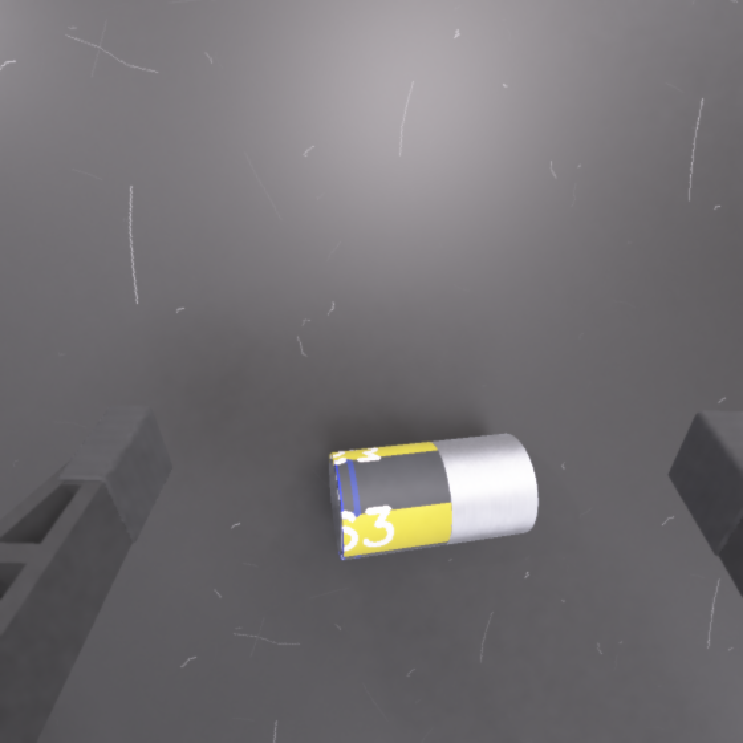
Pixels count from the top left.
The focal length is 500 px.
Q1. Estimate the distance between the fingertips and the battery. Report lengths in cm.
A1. 4.9 centimeters

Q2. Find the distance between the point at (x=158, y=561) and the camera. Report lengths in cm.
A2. 16.9 centimeters

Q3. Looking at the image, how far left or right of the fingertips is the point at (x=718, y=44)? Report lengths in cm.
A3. Right 10.5 centimeters

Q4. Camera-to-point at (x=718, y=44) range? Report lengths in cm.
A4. 17.3 centimeters

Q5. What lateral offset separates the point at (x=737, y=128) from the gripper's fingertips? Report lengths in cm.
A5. Right 11.7 centimeters

